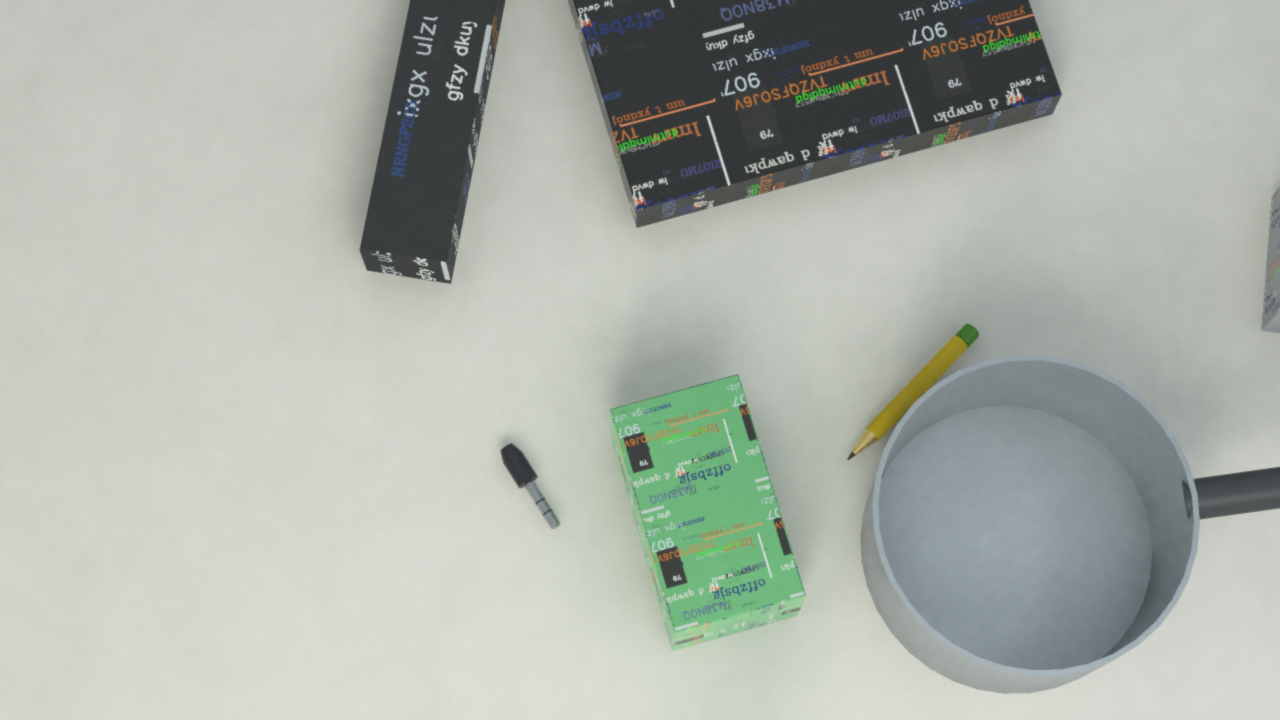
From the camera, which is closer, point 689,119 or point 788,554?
point 788,554

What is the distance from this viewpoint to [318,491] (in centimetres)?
134.3

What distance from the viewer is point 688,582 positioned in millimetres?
1260

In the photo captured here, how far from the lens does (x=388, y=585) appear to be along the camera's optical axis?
132.9 cm

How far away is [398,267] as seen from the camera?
1.358 m

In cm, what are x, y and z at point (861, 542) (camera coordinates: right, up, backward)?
(12.3, -10.1, -133.0)

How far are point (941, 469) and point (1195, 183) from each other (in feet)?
0.754

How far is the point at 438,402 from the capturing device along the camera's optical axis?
1356 millimetres

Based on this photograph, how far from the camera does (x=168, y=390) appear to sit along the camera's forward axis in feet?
4.454

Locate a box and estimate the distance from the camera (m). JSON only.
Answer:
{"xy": [706, 512], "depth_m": 1.269}

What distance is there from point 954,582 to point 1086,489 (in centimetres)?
9.2

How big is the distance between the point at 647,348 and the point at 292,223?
0.218m

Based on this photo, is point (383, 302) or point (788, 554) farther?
point (383, 302)

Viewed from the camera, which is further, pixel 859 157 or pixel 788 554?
pixel 859 157

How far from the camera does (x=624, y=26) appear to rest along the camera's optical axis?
137.9 centimetres

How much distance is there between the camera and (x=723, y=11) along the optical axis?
4.533ft

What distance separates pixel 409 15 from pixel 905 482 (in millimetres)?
388

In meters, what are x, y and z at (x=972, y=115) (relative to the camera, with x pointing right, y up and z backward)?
(0.189, 0.139, -1.366)

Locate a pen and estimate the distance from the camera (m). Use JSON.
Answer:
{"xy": [916, 388], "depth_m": 1.349}
